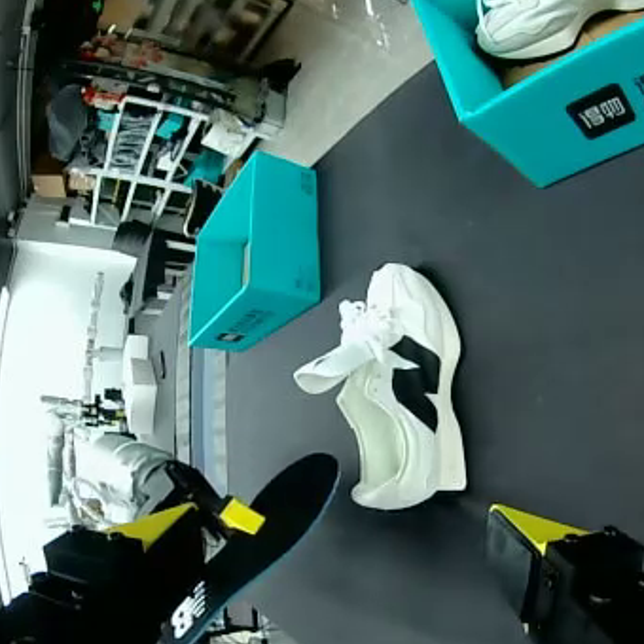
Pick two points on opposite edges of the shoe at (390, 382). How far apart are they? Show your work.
Physical span ~ 23.5 cm
Edges: (352, 303), (442, 489)
Span in pixels = sqrt((442 - 352)**2 + (489 - 303)**2) = 207 px
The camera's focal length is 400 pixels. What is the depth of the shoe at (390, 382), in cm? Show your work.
Depth = focal length * physical span / span in pixels = 400 * 23.5 / 207 = 45.4 cm
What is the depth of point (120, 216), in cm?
397.1
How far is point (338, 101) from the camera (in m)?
2.180
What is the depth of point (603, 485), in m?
0.290
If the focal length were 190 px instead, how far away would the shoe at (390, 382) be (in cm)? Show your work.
Depth = focal length * physical span / span in pixels = 190 * 23.5 / 207 = 21.6 cm
